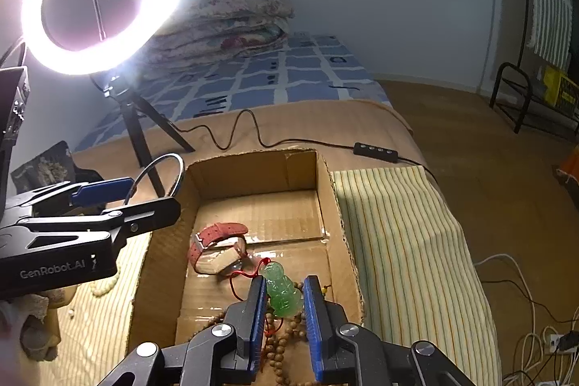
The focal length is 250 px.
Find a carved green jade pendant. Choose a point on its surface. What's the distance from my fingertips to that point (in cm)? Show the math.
Where the fingertips would meet: at (286, 287), depth ≈ 12.9 cm
Carved green jade pendant: at (282, 290), depth ≈ 12.2 cm
Ahead = object depth - fingertip depth = 12.2 - 12.9 = -0.7 cm
Right of the fingertips ≈ -0.2 cm
Down from the fingertips ≈ -0.1 cm
Distance = sqrt(ahead^2 + right^2 + down^2) = sqrt((-0.7)^2 + (-0.2)^2 + (-0.1)^2) = 0.7 cm
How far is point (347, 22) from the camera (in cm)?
109.2
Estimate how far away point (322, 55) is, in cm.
81.9
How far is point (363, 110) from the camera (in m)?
0.45
